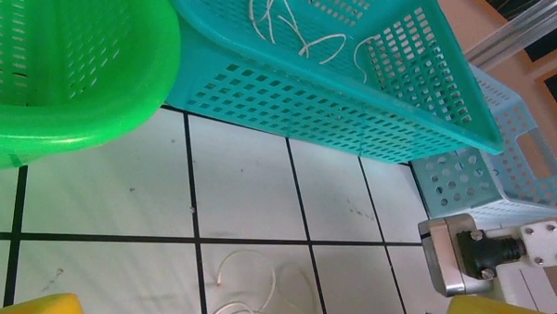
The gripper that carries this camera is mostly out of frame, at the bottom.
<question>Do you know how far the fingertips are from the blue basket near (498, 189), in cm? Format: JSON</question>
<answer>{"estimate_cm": 35.3}</answer>
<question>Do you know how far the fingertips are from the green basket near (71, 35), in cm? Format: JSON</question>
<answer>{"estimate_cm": 20.2}</answer>
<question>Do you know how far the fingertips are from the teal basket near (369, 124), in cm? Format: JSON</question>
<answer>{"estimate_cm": 23.4}</answer>
